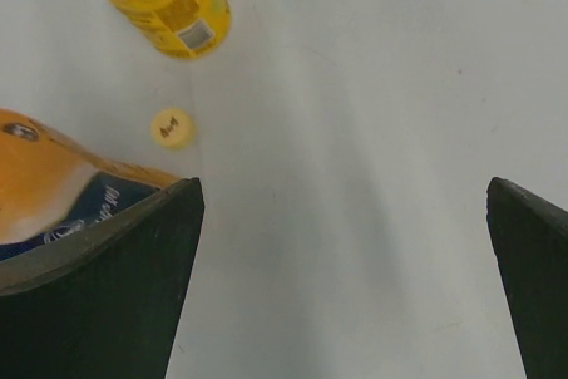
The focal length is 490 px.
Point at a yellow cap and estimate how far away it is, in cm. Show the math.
Pixel: (172, 126)
Opposite edges: (151, 128), (194, 128)
Span in pixels = 194 - 151 = 43 px
True span ≈ 3.3 cm
Depth = focal length * true span / span in pixels = 490 * 3.3 / 43 = 37.6 cm
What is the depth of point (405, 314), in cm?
31.6
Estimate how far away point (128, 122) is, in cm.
37.1
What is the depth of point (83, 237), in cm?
10.0
